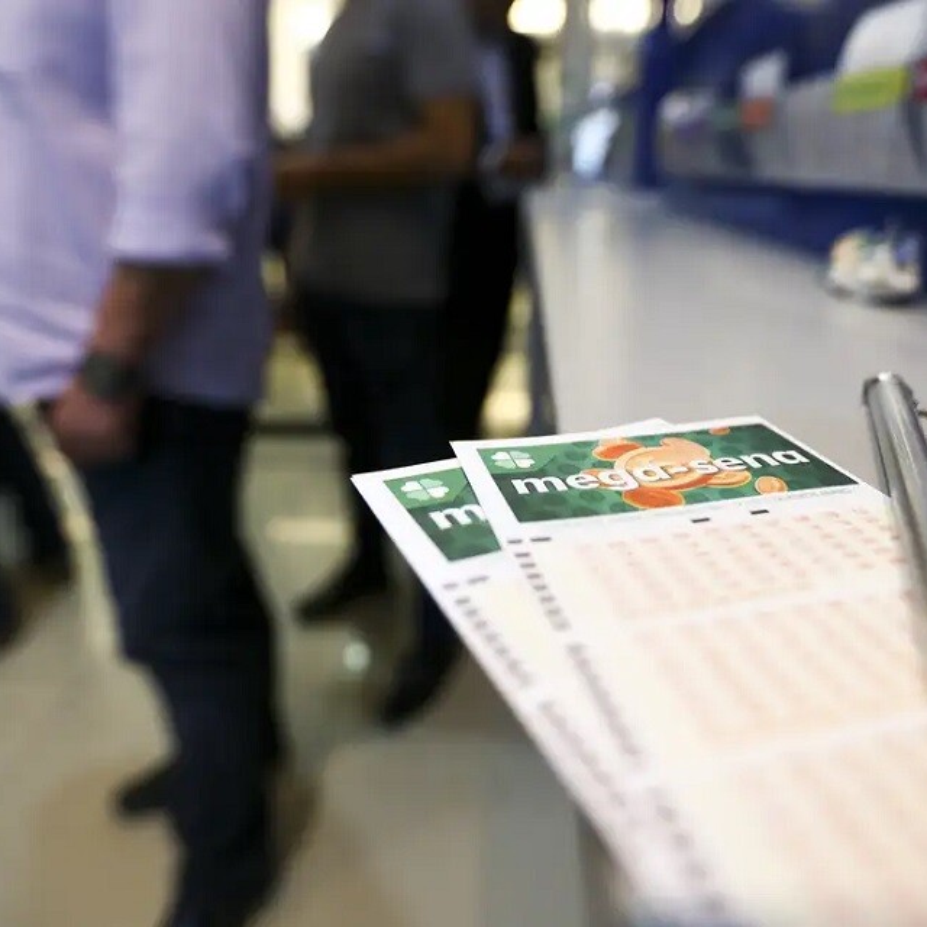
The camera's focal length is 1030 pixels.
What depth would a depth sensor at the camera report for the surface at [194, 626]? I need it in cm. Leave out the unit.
140

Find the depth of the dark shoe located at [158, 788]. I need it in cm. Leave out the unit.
180

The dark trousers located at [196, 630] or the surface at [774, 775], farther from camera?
dark trousers located at [196, 630]

